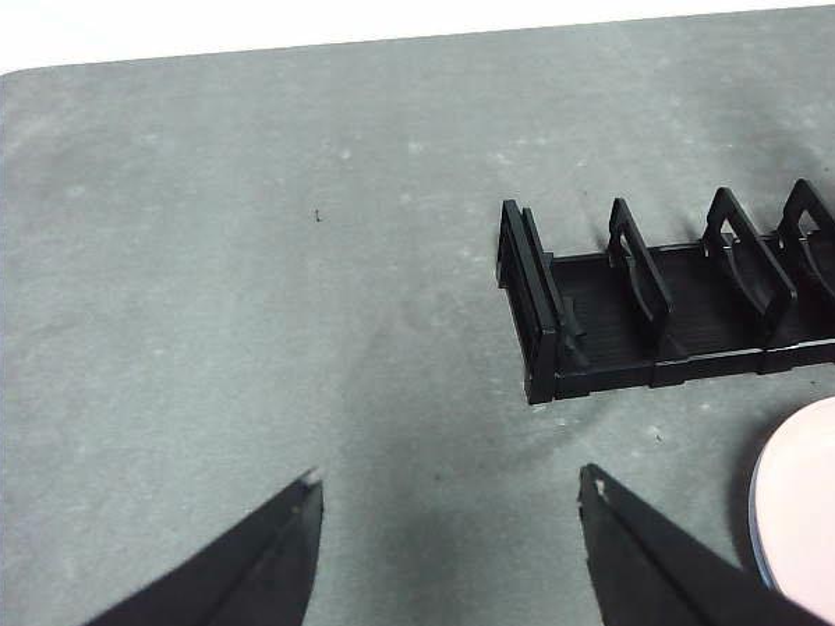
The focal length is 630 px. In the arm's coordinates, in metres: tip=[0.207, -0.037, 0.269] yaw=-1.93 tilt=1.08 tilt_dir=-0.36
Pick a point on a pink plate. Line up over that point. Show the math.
Pink plate: pixel (818, 501)
Where the gripper would land: below the image
Gap right in the image: about 0.212 m
Gap up in the image: about 0.116 m
Image right, in the arm's axes = (cos(yaw), sin(yaw)) = (cos(-1.93), sin(-1.93)) = (-0.352, -0.936)
Image up, in the arm's axes = (-sin(yaw), cos(yaw)) = (0.936, -0.352)
Move = gap right * image right + gap up * image up = 0.212 * (-0.352, -0.936) + 0.116 * (0.936, -0.352) = (0.034, -0.239) m
New position = tip + move = (0.207, -0.037) + (0.034, -0.239) = (0.241, -0.276) m
Distance to move = sqrt(0.034^2 + (-0.239)^2) = 0.241 m
Lined up to begin with (within 0.02 m)? 0.241 >= 0.02, so no
